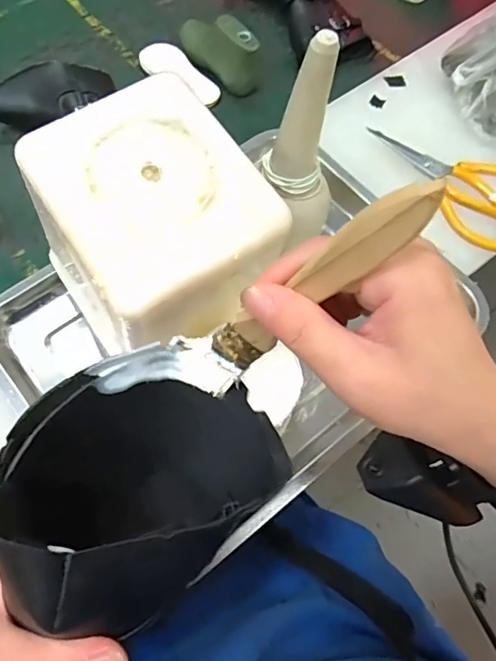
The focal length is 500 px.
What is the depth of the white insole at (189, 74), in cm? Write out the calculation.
Endpoints: (141, 50), (221, 92)
Physical size ≈ 11.6 cm
Size in pixels = √((221 − 141)² + (92 − 50)²) = 90 px
Depth = focal length × physical size / size in pixels = 500 × 11.6 / 90 = 64.4 cm
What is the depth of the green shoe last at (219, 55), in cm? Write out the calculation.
Endpoints: (183, 24), (257, 86)
Physical size ≈ 12.1 cm
Size in pixels = √((257 − 183)² + (86 − 24)²) = 97 px
Depth = focal length × physical size / size in pixels = 500 × 12.1 / 97 = 62.4 cm
